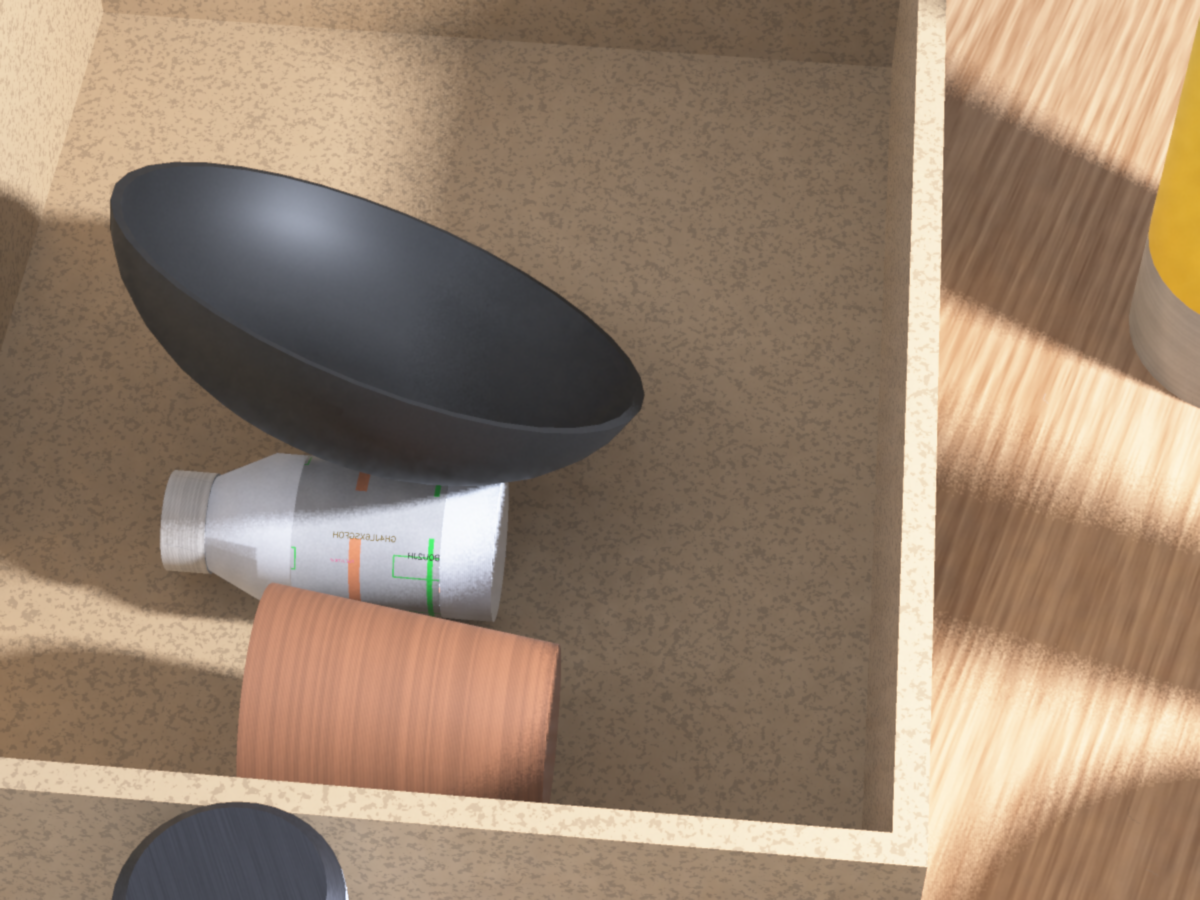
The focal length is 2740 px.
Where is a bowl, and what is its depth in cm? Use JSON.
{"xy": [365, 327], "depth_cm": 85.9}
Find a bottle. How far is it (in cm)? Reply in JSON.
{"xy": [341, 535], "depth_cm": 79.1}
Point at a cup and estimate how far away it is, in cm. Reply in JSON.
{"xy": [395, 701], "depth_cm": 72.8}
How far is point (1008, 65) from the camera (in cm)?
97.7
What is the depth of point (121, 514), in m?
0.845
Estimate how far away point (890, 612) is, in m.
0.720
